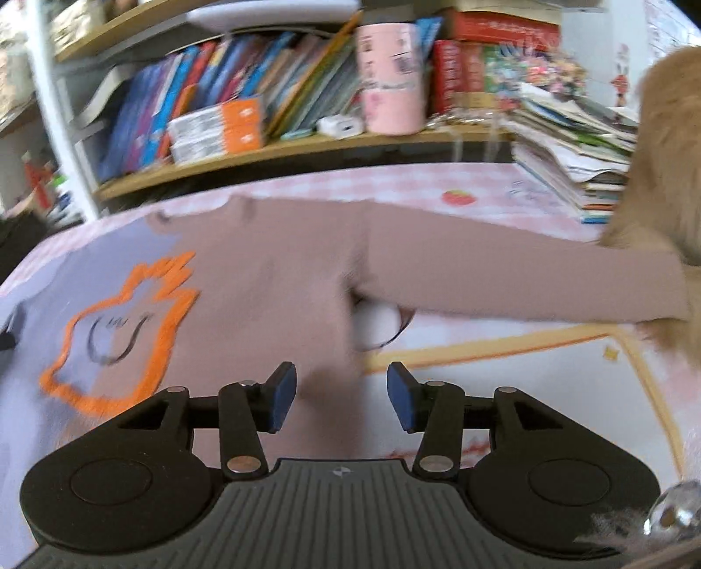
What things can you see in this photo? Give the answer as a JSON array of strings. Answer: ["long-sleeved shirt", "checked tablecloth", "books", "shelf", "pink cylindrical container", "orange and white box", "stack of papers", "white board with a yellow border", "tan furry object", "black gripper"]
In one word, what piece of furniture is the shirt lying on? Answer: Table
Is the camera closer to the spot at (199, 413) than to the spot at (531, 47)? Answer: yep
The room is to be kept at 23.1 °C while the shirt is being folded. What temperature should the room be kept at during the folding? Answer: The room should be kept at 23.1 °C.
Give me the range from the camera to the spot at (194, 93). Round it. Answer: Close to 43 centimetres.
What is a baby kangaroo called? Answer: A joey
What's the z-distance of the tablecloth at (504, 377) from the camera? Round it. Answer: The camera is 16 centimetres from the tablecloth at (504, 377).
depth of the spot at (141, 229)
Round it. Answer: It's about 34 centimetres away.
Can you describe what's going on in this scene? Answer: A long-sleeved shirt in brownish pink and lavender, with an orange-outlined smiling face on it, is spread out on a table. Behind it is a shelf full of books and other odds and ends, with a pile of papers to the right. The two black jaws of a gripper are in the foreground.
